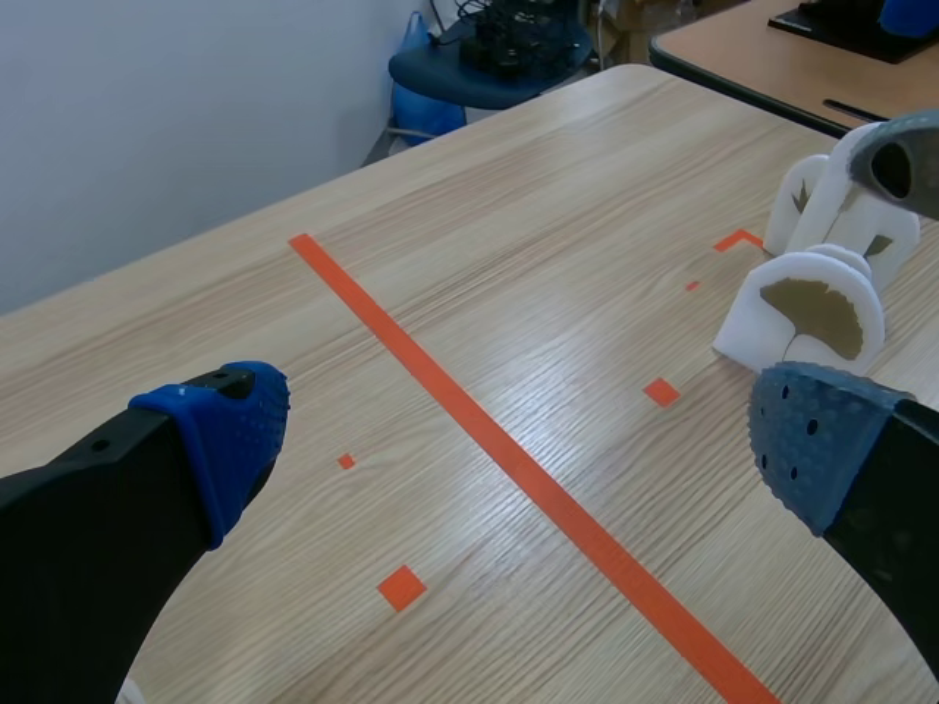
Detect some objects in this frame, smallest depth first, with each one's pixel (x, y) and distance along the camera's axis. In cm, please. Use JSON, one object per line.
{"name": "white foam block", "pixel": [854, 260], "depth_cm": 35.5}
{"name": "white foam block", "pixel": [804, 307], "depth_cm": 37.1}
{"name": "white foam block", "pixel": [886, 235], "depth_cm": 39.0}
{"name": "white foam block", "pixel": [803, 178], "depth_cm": 44.4}
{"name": "black flat tray", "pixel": [870, 41], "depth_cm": 76.0}
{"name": "dark blue chair", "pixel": [437, 72], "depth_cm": 147.7}
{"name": "black cable bundle", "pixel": [512, 38], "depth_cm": 148.5}
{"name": "blue plastic bag", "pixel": [411, 110], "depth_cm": 186.4}

